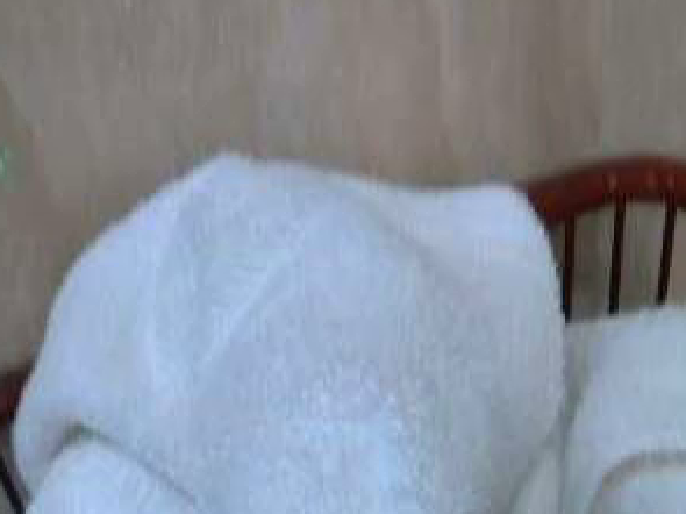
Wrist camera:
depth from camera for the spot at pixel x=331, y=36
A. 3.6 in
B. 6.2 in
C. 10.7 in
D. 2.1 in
C

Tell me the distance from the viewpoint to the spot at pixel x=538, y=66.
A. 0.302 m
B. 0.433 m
A

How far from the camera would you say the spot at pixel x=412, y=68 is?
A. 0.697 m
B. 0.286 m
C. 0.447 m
B

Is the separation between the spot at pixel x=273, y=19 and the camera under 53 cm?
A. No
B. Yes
B

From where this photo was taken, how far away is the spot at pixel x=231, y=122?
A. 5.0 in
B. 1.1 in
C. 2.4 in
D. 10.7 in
D

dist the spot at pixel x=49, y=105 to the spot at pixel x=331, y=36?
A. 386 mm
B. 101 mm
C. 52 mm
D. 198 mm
B

